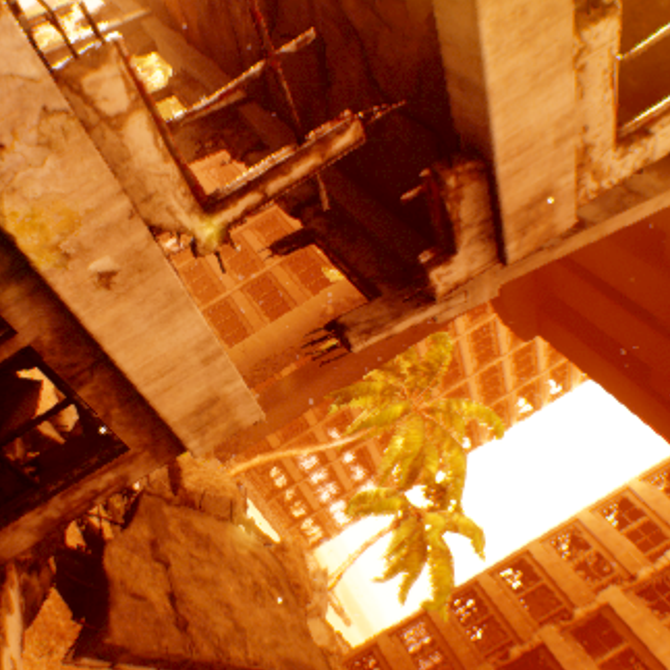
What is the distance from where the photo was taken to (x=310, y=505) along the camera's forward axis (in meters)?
52.5

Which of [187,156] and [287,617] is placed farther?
[187,156]

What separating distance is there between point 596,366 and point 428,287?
23.8 metres

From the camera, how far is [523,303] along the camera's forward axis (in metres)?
28.6

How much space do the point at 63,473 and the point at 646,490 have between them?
36251 millimetres

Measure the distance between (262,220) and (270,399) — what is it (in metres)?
23.5

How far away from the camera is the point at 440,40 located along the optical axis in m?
4.66

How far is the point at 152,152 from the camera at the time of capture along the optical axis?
3.73 m

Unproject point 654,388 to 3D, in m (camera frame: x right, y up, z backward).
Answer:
(10.88, -1.97, -25.43)

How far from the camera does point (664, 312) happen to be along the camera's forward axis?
21.8 meters

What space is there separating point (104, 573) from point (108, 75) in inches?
207

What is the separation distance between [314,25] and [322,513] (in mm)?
50391

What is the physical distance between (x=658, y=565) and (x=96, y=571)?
27.6 m

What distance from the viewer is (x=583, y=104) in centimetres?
525

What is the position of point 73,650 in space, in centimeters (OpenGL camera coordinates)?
(-253, -305, -597)

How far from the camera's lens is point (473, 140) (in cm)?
504

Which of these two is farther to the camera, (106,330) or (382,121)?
(382,121)

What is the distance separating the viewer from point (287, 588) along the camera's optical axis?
9.29 metres

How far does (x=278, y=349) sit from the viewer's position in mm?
23584

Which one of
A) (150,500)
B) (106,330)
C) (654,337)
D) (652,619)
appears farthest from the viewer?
(652,619)

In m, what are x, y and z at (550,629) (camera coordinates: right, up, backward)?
(8.40, -11.93, -28.13)

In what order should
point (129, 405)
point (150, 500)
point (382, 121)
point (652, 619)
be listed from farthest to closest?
1. point (652, 619)
2. point (150, 500)
3. point (382, 121)
4. point (129, 405)

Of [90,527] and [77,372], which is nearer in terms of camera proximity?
[77,372]
